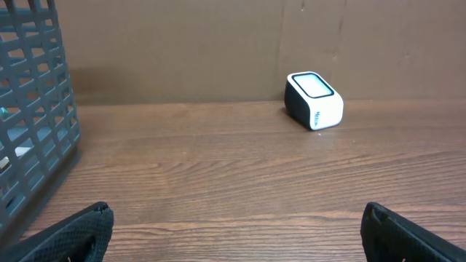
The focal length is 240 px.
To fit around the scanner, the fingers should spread 5.7 inches.
